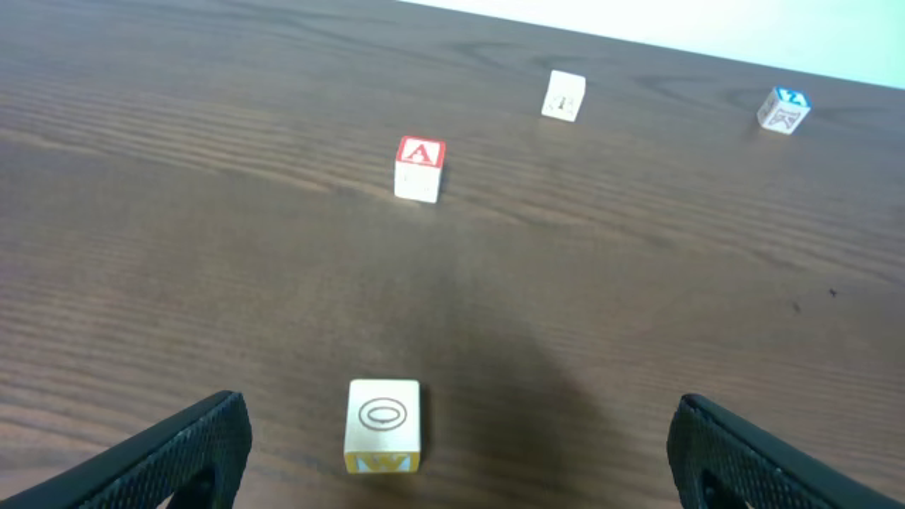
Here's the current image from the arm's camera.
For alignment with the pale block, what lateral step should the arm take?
94 millimetres right

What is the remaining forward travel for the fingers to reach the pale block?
~344 millimetres

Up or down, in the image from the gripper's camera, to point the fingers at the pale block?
up

